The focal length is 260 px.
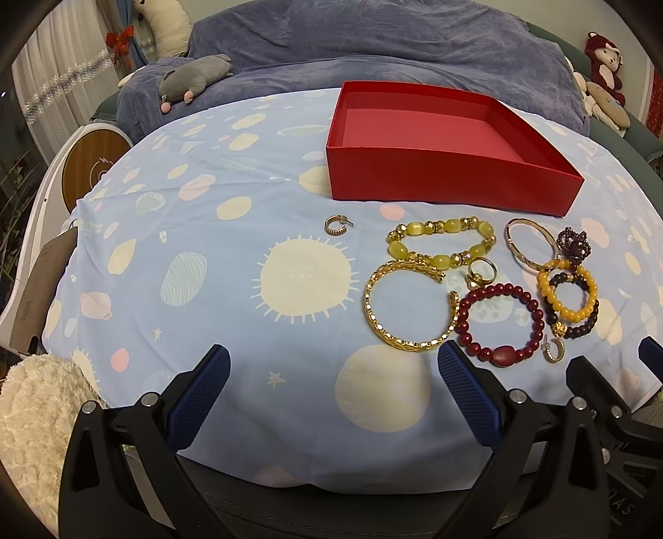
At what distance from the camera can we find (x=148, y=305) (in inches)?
6.25

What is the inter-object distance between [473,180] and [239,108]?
18.87 inches

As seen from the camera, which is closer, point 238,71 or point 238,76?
point 238,76

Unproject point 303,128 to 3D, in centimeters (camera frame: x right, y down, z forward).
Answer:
(-3.9, -19.2, 30.8)

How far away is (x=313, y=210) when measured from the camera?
0.657ft

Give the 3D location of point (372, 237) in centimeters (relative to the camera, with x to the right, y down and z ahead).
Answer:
(2.9, -2.2, 17.8)

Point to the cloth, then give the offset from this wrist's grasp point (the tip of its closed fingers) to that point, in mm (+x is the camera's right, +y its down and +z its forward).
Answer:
[206,248], offset (-100, -52, 57)

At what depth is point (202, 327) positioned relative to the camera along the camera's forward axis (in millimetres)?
147

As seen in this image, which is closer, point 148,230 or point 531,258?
point 531,258

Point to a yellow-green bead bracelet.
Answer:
(441,243)

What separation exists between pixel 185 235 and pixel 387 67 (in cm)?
97.3

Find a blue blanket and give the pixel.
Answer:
(373, 37)

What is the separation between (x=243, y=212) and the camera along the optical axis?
0.208m

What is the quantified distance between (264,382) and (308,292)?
6.0 cm

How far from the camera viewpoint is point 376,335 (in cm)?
13.6

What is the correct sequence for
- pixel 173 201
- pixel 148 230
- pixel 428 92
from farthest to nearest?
pixel 428 92, pixel 173 201, pixel 148 230

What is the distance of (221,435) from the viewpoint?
0.349ft

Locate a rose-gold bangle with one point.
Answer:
(526, 243)

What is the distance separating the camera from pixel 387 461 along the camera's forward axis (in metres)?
0.095

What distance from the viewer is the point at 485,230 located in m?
0.169

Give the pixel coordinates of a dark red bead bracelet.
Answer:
(499,324)

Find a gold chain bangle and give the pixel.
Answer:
[408,307]

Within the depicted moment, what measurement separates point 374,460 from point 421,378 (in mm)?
49
